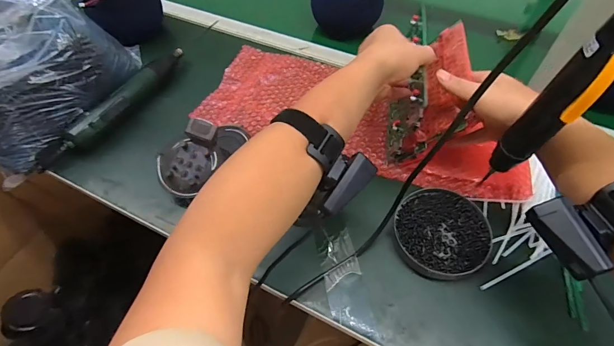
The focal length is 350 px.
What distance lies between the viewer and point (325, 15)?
66.8cm

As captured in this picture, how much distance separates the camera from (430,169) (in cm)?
48.3

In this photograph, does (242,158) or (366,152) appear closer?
(242,158)

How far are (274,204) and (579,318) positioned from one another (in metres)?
0.361

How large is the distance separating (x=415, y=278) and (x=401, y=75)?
0.233 metres

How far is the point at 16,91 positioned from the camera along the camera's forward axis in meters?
0.470

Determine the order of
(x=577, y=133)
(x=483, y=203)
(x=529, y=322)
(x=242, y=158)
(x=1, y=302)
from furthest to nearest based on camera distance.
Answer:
(x=1, y=302) → (x=483, y=203) → (x=529, y=322) → (x=577, y=133) → (x=242, y=158)

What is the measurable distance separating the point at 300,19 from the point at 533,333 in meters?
0.699

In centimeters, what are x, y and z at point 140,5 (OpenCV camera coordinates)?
(-31.5, -31.6, 65.6)

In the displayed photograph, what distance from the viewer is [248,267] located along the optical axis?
0.278m

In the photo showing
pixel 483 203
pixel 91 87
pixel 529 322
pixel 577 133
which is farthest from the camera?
pixel 91 87

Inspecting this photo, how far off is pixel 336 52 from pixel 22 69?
0.476m

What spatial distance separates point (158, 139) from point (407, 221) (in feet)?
1.488

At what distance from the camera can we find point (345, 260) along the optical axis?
420 mm

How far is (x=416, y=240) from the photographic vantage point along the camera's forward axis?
0.420m

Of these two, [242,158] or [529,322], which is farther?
[529,322]

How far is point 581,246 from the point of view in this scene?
29.2 cm

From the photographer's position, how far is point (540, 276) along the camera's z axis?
40.1cm

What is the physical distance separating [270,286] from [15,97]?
42.6cm

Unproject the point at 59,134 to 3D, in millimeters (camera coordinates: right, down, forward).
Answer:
(-359, -56, 504)

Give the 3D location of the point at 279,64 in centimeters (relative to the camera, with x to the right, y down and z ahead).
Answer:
(-5.0, -19.4, 62.4)

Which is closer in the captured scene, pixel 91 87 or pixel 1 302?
pixel 91 87

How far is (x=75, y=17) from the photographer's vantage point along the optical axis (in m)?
0.490
